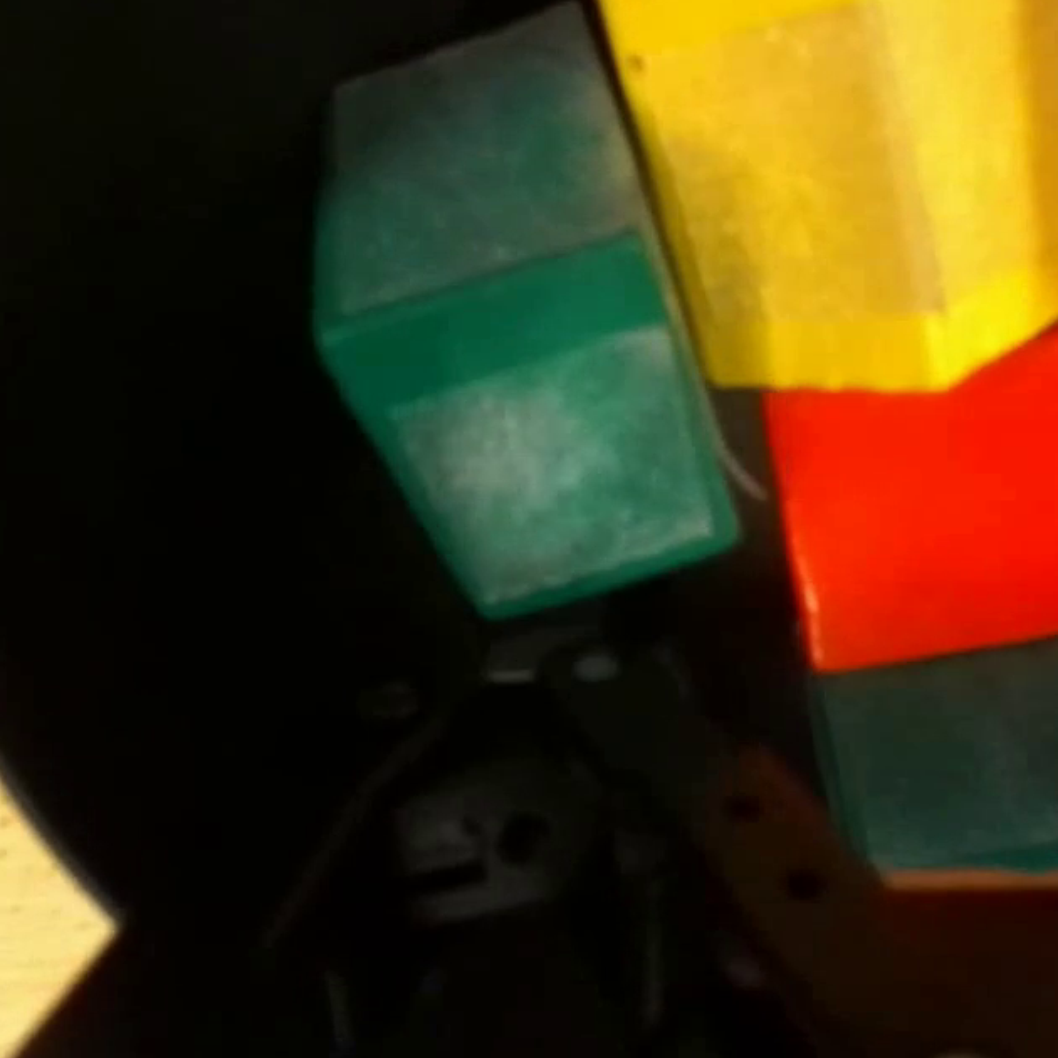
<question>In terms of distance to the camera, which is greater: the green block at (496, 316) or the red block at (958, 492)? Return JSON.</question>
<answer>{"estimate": "red block"}</answer>
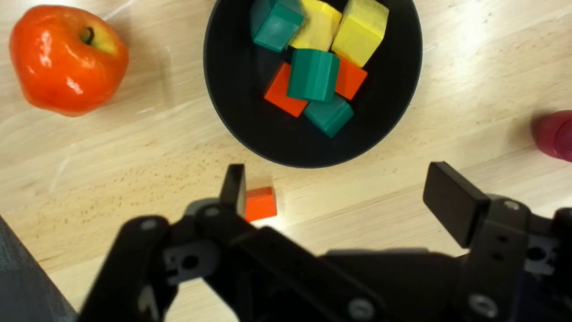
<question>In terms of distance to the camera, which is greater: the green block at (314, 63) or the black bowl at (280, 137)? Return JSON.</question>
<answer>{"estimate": "black bowl"}</answer>
